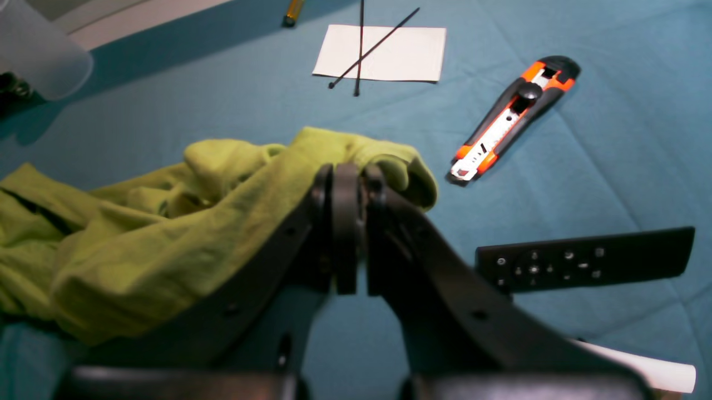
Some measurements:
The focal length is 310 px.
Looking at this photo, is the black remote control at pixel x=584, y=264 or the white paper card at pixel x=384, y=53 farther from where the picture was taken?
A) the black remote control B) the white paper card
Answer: B
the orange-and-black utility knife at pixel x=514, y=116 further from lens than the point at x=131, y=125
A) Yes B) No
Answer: B
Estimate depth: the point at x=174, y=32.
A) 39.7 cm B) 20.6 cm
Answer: A
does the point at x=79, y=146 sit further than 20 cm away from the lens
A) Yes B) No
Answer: A
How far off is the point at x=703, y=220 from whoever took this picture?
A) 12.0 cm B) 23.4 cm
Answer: B
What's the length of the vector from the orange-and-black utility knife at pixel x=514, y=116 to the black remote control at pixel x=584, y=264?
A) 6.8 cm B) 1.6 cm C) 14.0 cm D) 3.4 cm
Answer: C
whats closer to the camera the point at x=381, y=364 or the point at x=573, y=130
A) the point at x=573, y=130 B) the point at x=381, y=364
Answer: B
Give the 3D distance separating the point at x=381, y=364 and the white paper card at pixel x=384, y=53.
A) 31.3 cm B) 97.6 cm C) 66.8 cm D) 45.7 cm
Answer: A
